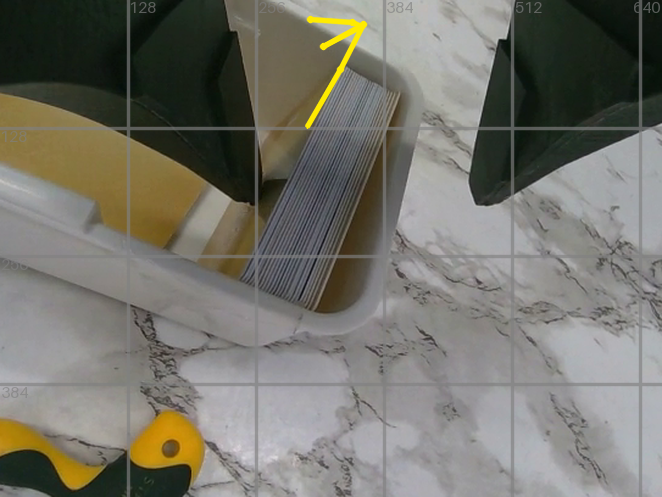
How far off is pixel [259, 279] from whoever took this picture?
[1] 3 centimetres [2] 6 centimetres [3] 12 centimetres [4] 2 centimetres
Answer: 3
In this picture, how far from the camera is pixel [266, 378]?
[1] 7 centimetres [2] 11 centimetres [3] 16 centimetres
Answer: 3
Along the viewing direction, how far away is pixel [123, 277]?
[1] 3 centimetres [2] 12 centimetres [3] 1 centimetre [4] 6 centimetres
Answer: 2
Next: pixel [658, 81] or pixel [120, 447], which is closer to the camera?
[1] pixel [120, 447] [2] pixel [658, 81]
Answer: 2
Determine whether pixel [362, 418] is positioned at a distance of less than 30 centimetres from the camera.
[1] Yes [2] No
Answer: 1
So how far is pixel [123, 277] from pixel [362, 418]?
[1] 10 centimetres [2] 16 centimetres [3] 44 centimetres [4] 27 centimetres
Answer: 1
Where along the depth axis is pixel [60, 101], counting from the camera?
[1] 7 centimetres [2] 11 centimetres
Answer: 1
